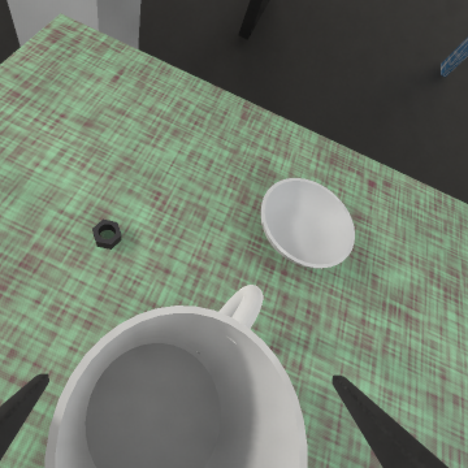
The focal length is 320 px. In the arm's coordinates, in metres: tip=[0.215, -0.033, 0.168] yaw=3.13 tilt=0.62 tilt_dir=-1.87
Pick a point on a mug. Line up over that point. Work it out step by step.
Mug: pixel (181, 395)
Going straight down, the gripper lands at: (160, 381)
Error right in the image ≈ 0.014 m
Error up in the image ≈ -0.008 m
Image right, in the arm's axes = (cos(yaw), sin(yaw)) = (cos(3.13), sin(3.13)) = (-1.000, 0.012)
Image up, in the arm's axes = (-sin(yaw), cos(yaw)) = (-0.012, -1.000)
Move = error right · image right + error up · image up = 0.014 · (-1.000, 0.012) + (-0.008) · (-0.012, -1.000) = (-0.014, 0.008) m
Goal = tip + move = (0.215, -0.033) + (-0.014, 0.008) = (0.201, -0.025) m
Distance to move = √((-0.014)² + 0.008²) = 0.016 m
Already lined up (within 0.02 m)? 0.016 < 0.02, so yes
